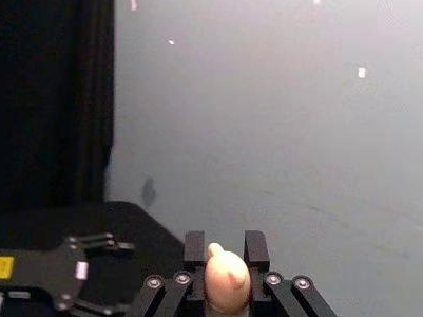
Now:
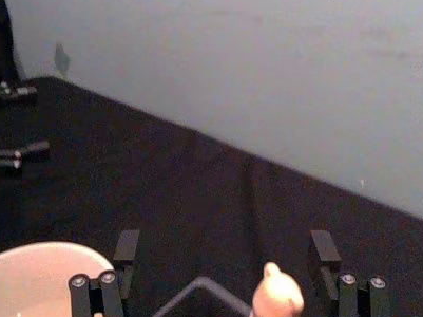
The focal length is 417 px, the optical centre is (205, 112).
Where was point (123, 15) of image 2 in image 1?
[217, 177]
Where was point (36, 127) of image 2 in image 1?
[112, 259]
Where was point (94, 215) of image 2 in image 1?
out of view
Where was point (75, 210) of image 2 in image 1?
out of view
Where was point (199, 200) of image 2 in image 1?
out of view
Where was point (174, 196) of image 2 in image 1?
out of view
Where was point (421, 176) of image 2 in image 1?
out of view
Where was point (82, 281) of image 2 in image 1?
on the gripper
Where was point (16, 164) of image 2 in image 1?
out of view
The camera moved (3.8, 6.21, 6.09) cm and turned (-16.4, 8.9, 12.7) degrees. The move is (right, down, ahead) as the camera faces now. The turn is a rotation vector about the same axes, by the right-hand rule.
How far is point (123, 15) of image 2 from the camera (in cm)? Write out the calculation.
Match in image 1: (217, 177)
Lens distortion: small
With the camera's turn undone = (217, 177) rotated by (16.4, -8.9, -12.7) degrees = (153, 61)
Shift in y = 61 - 15 = 46 px
Pixels from centre = 61 - 112 = -51 px
Depth = (focal length * move down - pixels from centre * move ahead) / shift = (417 * 6.21 - (-51) * 6.09) / 46 = (2589.57 - (-310.59)) / 46 = 2900.16 / 46 = 63.0 cm
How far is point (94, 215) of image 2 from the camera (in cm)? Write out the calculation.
Match in image 1: out of view, so can't triangulate
Depth ~ 46.2 cm
